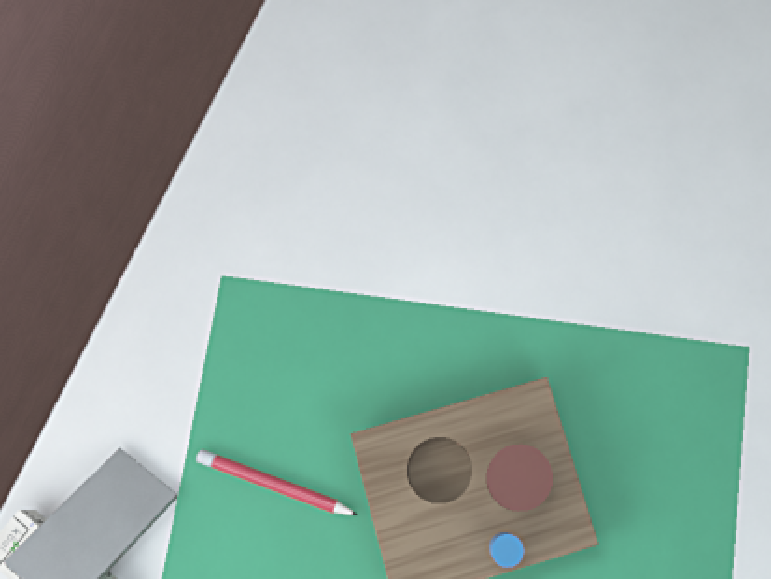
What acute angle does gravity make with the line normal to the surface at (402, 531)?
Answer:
0°
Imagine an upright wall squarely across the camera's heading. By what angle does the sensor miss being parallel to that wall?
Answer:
77°
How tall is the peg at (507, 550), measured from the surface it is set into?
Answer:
5.0 centimetres
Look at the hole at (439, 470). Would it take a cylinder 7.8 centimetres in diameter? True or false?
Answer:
False
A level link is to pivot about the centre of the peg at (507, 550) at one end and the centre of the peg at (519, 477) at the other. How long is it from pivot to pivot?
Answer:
4.3 centimetres
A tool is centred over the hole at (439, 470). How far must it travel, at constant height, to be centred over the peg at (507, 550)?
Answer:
6.2 centimetres
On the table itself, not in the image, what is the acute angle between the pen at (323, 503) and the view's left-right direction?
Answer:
21°
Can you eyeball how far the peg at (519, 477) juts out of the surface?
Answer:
1.8 centimetres
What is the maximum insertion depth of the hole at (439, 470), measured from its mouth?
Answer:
2.4 centimetres
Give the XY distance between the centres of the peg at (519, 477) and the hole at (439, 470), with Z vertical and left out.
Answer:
5.0 centimetres
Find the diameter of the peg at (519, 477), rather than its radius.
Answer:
4.0 centimetres
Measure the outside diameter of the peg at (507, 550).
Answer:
1.8 centimetres
